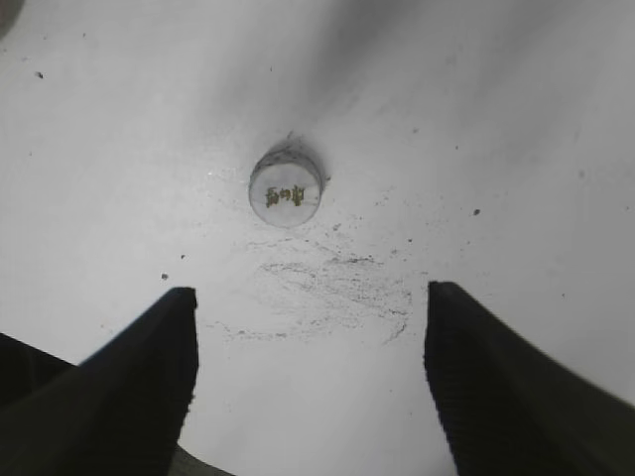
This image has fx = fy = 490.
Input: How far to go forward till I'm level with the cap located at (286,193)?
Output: About 7.9 centimeters along the axis.
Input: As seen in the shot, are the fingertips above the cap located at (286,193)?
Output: No.
